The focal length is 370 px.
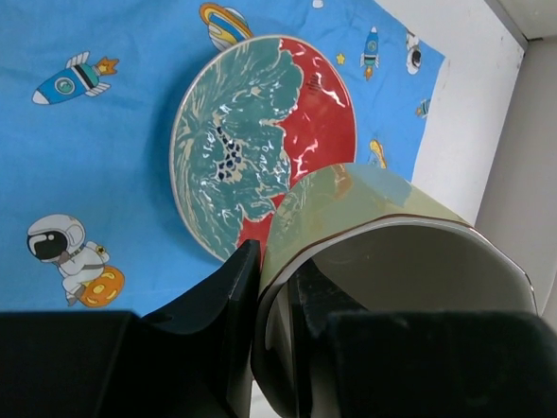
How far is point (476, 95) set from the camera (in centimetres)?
61.1

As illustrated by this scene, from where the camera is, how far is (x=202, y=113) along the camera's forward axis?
29.7 cm

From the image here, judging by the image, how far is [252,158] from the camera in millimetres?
345

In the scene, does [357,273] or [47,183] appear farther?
[47,183]

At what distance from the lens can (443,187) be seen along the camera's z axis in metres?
0.61

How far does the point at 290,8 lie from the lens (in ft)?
1.11

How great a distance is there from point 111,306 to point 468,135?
604mm

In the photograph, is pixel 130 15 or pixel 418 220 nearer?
pixel 418 220

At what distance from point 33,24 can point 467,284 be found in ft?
0.91

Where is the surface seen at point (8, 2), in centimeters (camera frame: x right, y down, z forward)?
(-15.9, -12.1, 21.9)

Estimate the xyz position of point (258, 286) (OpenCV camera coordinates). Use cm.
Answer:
(-0.7, 2.6, 12.5)

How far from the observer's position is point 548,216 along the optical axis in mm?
697

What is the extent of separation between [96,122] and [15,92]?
0.05m

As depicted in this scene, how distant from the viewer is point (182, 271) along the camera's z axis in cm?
33.8

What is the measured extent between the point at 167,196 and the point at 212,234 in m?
0.05

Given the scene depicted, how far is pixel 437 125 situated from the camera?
55.3 centimetres

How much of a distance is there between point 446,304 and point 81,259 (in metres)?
0.25

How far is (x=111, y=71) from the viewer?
0.26 metres

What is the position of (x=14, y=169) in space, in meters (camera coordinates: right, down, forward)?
(-0.170, -0.025, 0.241)

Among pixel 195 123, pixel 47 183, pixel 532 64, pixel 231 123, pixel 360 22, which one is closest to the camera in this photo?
pixel 47 183

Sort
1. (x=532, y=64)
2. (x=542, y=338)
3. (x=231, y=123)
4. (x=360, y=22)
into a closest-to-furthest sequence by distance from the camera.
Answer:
(x=542, y=338) → (x=231, y=123) → (x=360, y=22) → (x=532, y=64)

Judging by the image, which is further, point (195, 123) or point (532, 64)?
point (532, 64)

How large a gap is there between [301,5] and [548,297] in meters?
0.70
